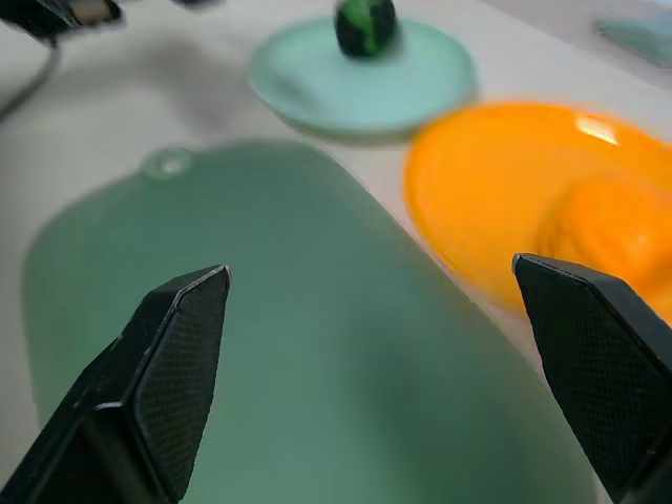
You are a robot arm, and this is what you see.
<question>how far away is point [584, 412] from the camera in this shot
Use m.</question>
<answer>0.073 m.</answer>
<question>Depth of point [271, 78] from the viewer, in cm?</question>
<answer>37.5 cm.</answer>
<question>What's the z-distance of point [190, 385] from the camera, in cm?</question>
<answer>7.3 cm.</answer>
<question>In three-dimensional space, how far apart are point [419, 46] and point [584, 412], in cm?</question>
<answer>40.7 cm.</answer>
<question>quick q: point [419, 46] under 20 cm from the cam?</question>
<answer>No.</answer>
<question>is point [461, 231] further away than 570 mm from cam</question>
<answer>No.</answer>
